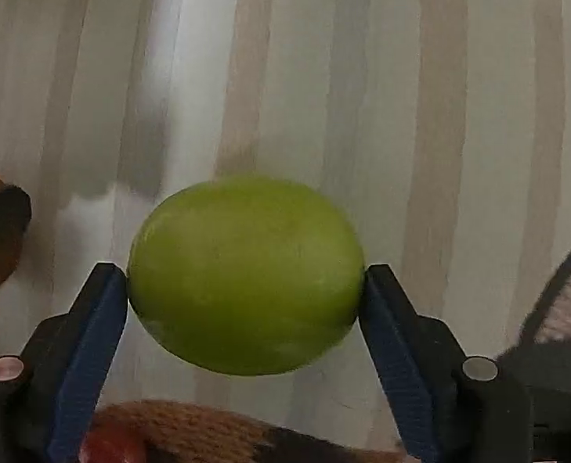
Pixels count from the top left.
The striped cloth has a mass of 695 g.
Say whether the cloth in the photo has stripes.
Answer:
Yes, it does.
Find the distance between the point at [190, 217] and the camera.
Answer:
0.106 meters
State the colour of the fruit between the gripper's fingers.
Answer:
Yellowish green.
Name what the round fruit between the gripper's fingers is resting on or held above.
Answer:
A striped cloth.
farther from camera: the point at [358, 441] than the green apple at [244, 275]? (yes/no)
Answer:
yes
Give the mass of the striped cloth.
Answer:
695 g
